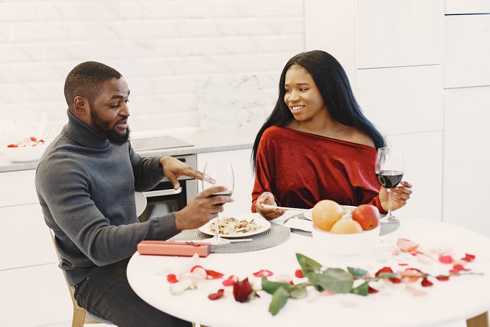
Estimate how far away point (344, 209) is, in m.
2.059
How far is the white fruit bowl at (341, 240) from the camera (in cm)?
163.3
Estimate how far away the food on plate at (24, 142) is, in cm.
306.6
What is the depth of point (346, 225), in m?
1.617
